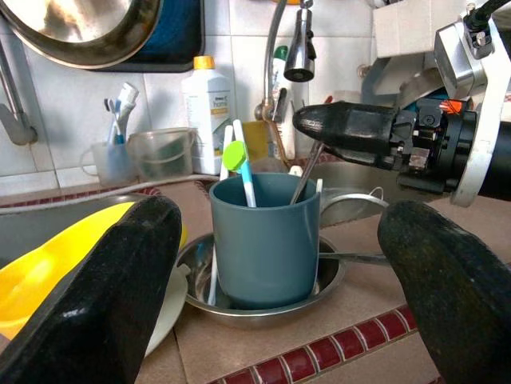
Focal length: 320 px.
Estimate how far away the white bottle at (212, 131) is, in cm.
61.0
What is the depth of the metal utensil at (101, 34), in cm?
51.4
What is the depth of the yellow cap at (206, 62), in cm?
60.8
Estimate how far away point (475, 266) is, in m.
0.07
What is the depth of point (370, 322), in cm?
23.4
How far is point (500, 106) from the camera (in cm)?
17.7
